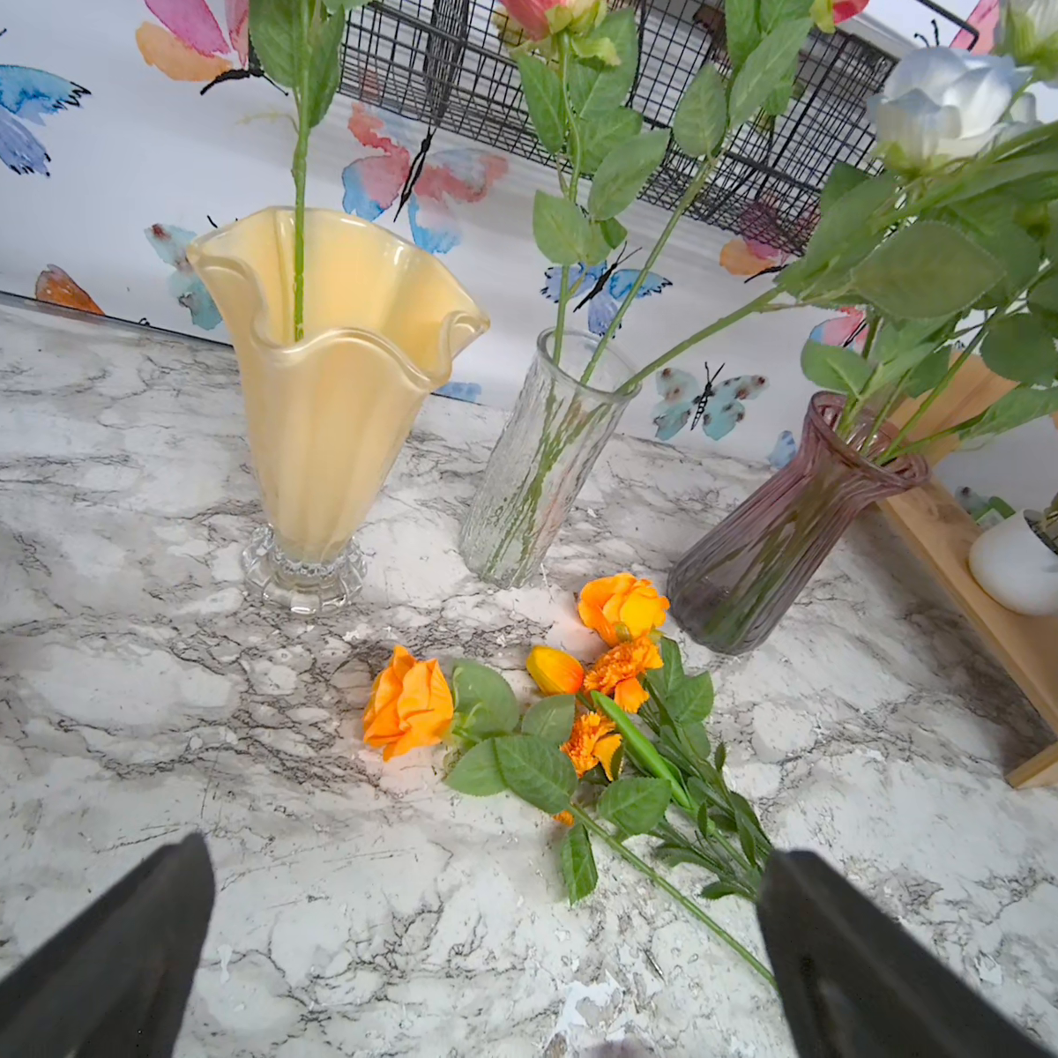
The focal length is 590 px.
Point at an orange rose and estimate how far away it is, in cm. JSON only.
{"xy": [407, 718], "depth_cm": 35.8}
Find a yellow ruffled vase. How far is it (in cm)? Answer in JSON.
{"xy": [337, 391], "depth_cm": 28.7}
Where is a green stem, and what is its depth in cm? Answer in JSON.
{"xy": [689, 905], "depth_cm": 38.2}
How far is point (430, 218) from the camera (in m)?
0.564
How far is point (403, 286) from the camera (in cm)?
35.6
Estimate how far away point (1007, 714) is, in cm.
61.8
